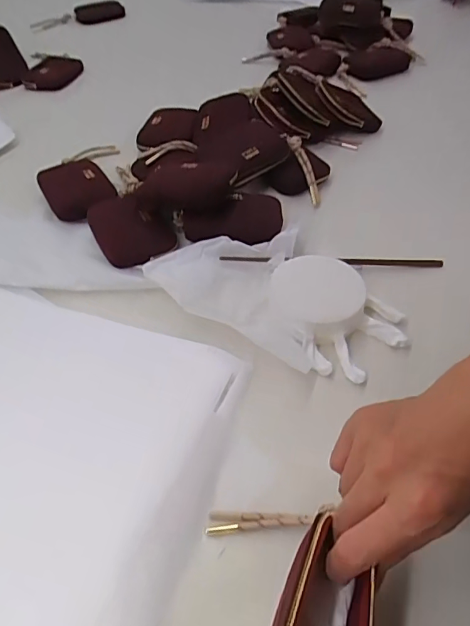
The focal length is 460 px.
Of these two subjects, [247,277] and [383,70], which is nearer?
[247,277]

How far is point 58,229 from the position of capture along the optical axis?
0.563m

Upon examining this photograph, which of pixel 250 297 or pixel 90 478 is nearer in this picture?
pixel 90 478

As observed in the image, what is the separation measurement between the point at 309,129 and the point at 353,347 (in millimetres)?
372

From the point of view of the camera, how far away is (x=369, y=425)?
27.1cm

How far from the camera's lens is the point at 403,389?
1.350 feet

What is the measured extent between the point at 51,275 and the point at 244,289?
0.711 feet

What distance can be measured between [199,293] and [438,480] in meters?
0.293

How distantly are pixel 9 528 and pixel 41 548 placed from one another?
0.106 feet

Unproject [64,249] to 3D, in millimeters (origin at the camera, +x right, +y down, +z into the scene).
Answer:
(-201, -75, 542)

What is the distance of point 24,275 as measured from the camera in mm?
512

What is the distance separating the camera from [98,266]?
1.694 feet

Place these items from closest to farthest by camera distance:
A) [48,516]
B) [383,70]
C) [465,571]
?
1. [465,571]
2. [48,516]
3. [383,70]

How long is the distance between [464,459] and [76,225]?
1.602 ft

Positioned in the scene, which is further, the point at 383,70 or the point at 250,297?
the point at 383,70

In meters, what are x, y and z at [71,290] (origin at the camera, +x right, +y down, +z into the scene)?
(-0.177, -0.025, 0.498)

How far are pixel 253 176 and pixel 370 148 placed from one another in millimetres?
251

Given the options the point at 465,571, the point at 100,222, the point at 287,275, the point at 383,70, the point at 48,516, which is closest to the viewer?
the point at 465,571

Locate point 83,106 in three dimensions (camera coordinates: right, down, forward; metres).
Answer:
(-0.306, -0.419, 0.929)

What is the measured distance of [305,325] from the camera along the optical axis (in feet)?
1.406

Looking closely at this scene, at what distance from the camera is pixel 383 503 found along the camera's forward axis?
24.5 cm

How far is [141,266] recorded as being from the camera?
0.499 metres

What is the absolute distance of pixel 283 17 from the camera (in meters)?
1.051
